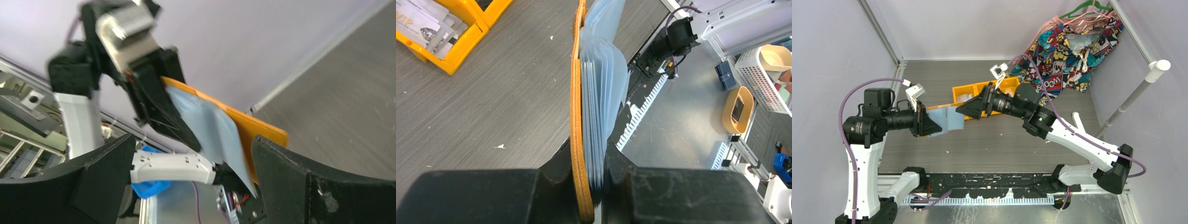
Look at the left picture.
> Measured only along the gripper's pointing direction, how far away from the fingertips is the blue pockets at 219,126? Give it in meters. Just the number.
0.034
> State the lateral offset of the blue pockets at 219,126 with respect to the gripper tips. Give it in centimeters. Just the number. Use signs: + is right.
2.6
